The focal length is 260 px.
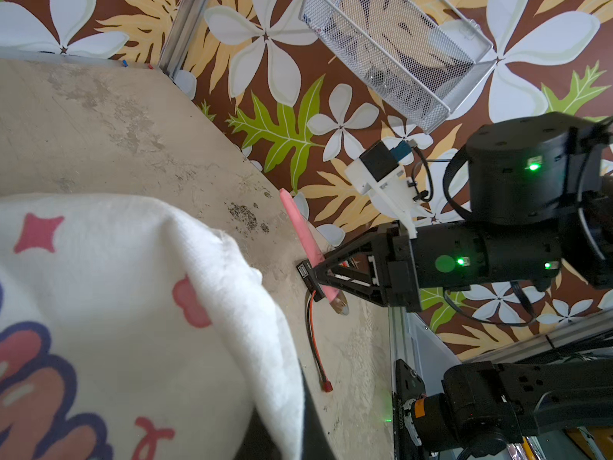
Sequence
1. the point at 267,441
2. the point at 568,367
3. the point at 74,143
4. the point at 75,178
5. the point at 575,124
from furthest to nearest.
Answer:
the point at 568,367, the point at 74,143, the point at 75,178, the point at 575,124, the point at 267,441

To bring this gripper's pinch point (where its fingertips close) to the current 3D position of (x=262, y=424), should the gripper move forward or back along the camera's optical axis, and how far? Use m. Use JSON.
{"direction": "back", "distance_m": 0.033}

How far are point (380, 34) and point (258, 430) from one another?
0.575 m

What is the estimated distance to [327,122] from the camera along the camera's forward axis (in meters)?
0.560

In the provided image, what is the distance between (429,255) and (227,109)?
0.557 m

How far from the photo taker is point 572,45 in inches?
16.54

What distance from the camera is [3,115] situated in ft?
0.815

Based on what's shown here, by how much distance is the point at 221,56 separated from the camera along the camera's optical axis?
559 mm

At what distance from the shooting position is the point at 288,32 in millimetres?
508

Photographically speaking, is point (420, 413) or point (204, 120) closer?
point (420, 413)

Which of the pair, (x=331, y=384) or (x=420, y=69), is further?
(x=420, y=69)

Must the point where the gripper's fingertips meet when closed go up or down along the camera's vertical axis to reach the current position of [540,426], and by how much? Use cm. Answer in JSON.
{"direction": "down", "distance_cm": 16.7}

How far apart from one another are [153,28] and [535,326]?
1.022 meters

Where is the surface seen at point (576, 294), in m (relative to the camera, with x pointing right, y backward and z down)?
(0.552, -0.578, 0.123)

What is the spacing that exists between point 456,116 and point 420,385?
47.3cm

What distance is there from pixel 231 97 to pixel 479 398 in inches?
26.79

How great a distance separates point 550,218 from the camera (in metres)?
0.200

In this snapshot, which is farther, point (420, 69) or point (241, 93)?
point (241, 93)

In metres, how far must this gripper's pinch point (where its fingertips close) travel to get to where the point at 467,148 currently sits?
0.207

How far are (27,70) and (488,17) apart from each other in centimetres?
67.1

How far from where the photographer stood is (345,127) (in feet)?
1.823

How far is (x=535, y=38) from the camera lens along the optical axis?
0.426 m

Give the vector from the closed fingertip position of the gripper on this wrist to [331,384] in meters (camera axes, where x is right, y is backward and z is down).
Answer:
(0.040, -0.269, 0.152)

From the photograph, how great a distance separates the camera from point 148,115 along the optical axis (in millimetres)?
410

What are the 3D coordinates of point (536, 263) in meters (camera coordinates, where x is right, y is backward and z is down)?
(0.178, -0.217, 0.025)

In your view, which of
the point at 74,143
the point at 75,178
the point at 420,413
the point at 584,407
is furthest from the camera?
the point at 420,413

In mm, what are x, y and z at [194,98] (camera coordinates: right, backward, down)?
(-280, -616, -306)
